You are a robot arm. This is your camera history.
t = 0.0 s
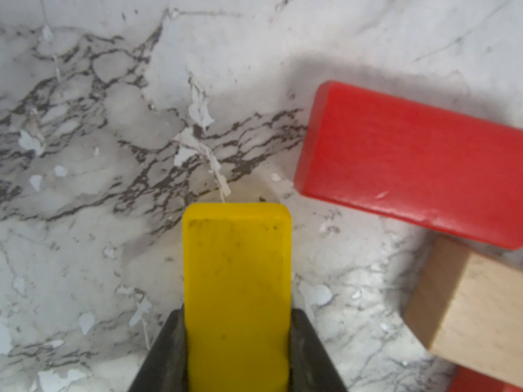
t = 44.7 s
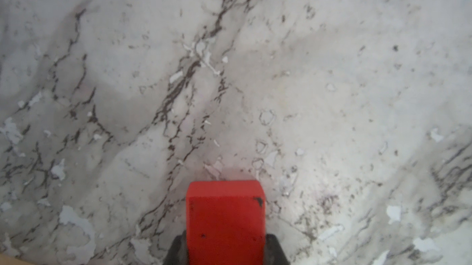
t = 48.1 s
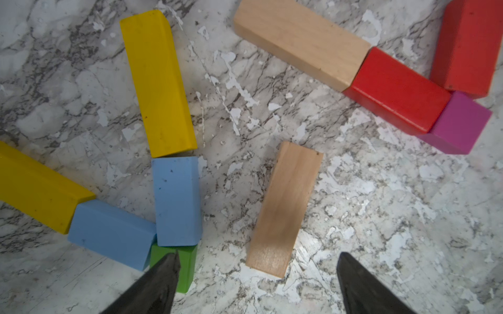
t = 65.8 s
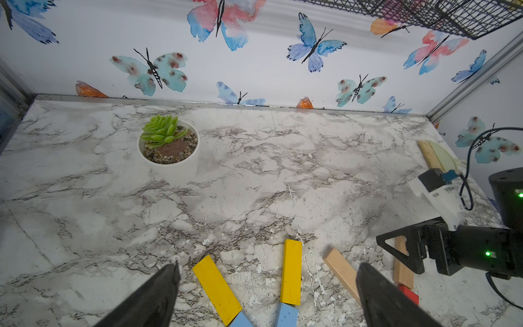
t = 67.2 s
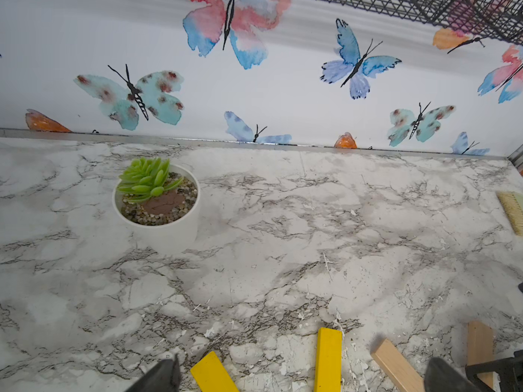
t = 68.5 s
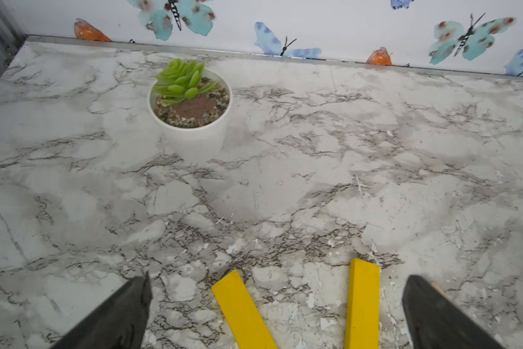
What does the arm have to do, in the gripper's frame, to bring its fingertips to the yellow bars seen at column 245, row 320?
To bring the fingertips to the yellow bars seen at column 245, row 320, the gripper must move 24 millimeters left, 169 millimeters down and 86 millimeters forward.
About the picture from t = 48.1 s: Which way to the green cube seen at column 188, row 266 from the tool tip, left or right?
Relative to the end effector, the green cube seen at column 188, row 266 falls on the left.
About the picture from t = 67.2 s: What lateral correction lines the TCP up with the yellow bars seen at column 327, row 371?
Seen from the wrist camera, the yellow bars seen at column 327, row 371 is offset from the fingertips by 38 millimeters right.
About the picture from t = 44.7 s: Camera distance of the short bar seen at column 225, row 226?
Relative to the camera, the short bar seen at column 225, row 226 sits at a depth of 81 millimeters.
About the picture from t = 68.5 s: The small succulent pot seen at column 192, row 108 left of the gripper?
Yes
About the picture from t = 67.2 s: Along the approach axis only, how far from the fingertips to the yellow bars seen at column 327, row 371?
Depth-wise, along the approach, the yellow bars seen at column 327, row 371 lies in front of the fingers by 135 millimeters.
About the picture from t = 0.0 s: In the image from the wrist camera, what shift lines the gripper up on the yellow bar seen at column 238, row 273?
Centering the claw on the yellow bar seen at column 238, row 273 means moving it 2 millimeters right and 24 millimeters up.
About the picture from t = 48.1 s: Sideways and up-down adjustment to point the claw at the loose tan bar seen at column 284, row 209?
The planar move that aligns the end effector with the loose tan bar seen at column 284, row 209 is 21 millimeters right and 2 millimeters up.
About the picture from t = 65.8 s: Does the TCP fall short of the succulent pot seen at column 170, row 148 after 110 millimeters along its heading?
Yes
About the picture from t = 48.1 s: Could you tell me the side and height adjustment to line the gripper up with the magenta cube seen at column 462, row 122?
Centering the claw on the magenta cube seen at column 462, row 122 means moving it 140 millimeters right and 56 millimeters up.
